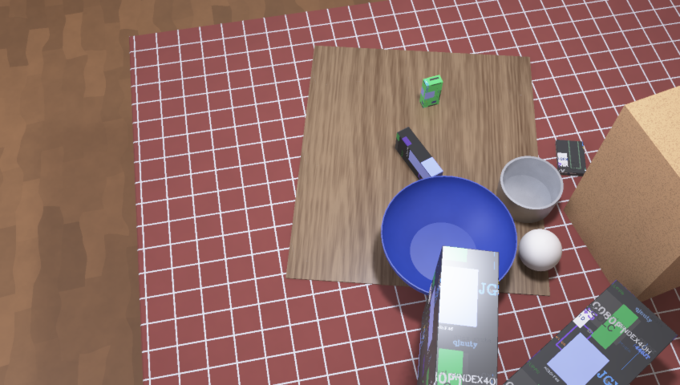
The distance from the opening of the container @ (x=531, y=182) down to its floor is 4.3 centimetres.
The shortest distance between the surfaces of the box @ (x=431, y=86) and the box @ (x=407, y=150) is 7.1 centimetres.
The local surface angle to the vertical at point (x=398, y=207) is 29 degrees.
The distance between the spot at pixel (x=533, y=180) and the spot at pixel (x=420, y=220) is 18.6 centimetres.
